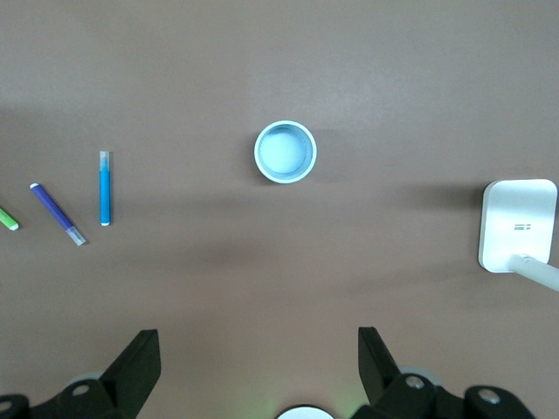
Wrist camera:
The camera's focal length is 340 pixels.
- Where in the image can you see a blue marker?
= <106, 187>
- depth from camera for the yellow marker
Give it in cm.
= yellow marker not found
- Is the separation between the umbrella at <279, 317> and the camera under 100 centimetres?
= not found
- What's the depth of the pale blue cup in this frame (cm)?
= 57.6
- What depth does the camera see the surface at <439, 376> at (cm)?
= 66.7
